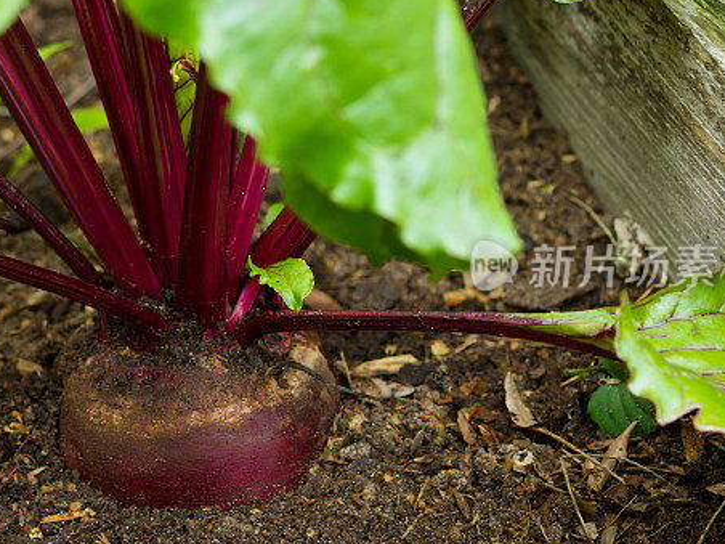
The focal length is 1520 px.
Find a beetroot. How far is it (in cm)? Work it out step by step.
Pixel: (198, 424)
Opposite edges: (60, 437), (336, 411)
Size in pixels = √((336 - 60)² + (437 - 411)²) = 277 px
Physical size ≈ 8.4 cm
Depth = focal length × physical size / size in pixels = 1520 × 8.4 / 277 = 46.1 cm
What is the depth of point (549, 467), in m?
0.466
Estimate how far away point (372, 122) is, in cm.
32.3
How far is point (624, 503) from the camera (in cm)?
45.3
